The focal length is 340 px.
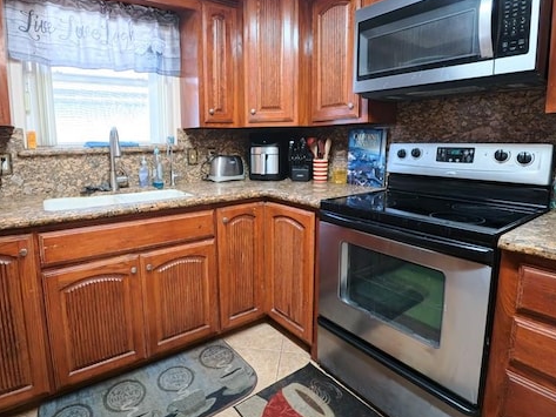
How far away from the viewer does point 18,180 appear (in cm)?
177

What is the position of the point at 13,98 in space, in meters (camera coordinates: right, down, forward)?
(-1.47, -0.61, 1.74)

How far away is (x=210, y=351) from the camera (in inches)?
77.2

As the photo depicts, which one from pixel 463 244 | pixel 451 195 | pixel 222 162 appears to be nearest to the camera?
pixel 463 244

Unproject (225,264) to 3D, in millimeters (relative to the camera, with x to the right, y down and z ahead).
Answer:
(-306, 311, 1934)

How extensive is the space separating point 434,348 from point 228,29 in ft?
6.61

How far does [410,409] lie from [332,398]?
356 millimetres

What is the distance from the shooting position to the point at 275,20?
2.02m

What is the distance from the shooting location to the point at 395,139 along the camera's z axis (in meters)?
2.03

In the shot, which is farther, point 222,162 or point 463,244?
point 222,162

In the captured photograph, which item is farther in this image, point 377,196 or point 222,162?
point 222,162

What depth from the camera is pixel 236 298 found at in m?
2.04

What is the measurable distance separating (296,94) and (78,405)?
6.46 feet

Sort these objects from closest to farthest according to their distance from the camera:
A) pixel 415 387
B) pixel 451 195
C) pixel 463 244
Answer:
pixel 463 244 < pixel 415 387 < pixel 451 195

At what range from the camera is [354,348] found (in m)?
1.65

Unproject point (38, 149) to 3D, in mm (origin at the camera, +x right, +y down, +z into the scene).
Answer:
(-1373, -336, 1820)

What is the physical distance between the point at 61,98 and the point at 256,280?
5.29ft

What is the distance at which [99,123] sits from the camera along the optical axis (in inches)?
80.9

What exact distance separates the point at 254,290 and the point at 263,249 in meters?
0.27

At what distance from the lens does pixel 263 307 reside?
215 centimetres

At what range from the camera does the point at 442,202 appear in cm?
168

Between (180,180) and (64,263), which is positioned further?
(180,180)

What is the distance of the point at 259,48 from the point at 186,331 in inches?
68.0
